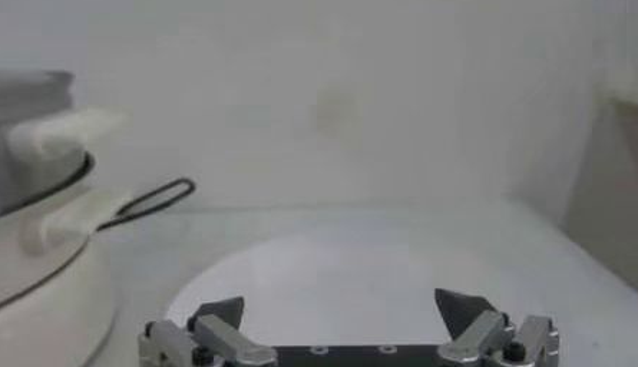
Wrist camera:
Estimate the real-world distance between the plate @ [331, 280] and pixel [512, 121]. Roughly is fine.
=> 39 centimetres
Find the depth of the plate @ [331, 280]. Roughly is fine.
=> 48 centimetres
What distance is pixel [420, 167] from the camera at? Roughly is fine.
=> 70 centimetres
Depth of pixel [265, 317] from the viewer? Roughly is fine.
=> 42 centimetres
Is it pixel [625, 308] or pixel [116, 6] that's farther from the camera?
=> Pixel [116, 6]
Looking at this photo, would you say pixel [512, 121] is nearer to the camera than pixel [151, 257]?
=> No
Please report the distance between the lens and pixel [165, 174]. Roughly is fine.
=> 68 centimetres
